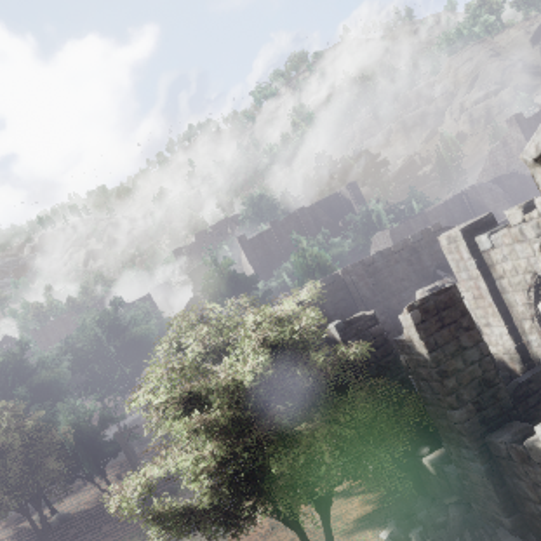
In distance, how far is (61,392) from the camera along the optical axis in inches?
1924

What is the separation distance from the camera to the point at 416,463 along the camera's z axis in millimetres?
16266

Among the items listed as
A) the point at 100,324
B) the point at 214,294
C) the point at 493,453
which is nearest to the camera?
the point at 493,453

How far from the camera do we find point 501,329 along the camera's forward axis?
18.0 metres

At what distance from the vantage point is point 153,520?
12.3 m

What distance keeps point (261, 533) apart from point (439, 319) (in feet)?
39.8

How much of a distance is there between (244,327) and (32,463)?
2133cm

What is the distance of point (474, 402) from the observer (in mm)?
12094

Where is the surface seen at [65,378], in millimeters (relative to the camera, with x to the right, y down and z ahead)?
(-18921, 10106, 48984)

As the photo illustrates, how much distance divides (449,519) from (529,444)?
4496mm

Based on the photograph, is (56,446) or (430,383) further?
(56,446)

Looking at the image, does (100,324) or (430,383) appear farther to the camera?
(100,324)

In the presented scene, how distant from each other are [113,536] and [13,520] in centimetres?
1901

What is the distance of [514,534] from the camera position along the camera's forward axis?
1195 cm

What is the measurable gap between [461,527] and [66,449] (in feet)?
85.1

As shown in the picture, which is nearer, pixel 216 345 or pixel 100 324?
pixel 216 345

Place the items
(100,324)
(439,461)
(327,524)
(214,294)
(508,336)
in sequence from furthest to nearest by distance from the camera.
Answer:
(100,324) > (214,294) > (508,336) > (439,461) > (327,524)

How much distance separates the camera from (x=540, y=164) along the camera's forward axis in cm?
776

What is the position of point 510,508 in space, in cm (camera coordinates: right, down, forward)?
(517, 525, 1196)

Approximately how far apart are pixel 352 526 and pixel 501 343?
758cm

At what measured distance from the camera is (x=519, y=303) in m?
17.3

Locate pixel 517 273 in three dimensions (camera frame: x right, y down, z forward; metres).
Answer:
(7.13, 0.24, 16.85)

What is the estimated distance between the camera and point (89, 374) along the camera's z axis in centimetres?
5363
